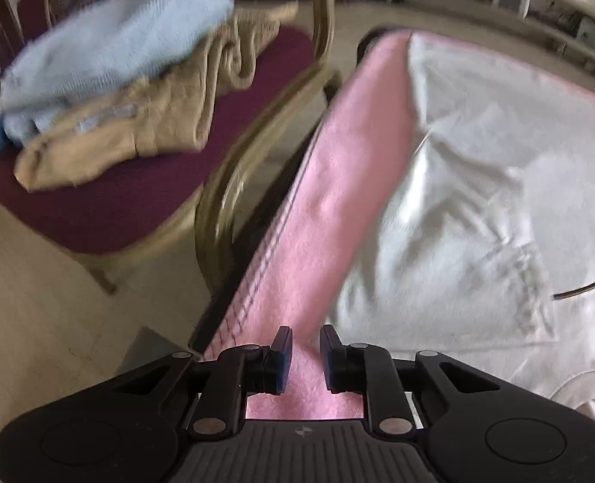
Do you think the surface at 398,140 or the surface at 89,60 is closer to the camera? surface at 89,60
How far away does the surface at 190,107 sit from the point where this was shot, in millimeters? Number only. 208
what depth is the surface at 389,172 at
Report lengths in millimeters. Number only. 246
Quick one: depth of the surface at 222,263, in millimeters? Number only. 225
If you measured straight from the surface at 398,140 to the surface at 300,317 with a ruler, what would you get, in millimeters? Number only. 183
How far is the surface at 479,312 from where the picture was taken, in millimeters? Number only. 171
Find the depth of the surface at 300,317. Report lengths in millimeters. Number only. 186
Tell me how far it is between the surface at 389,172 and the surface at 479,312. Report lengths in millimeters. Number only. 130
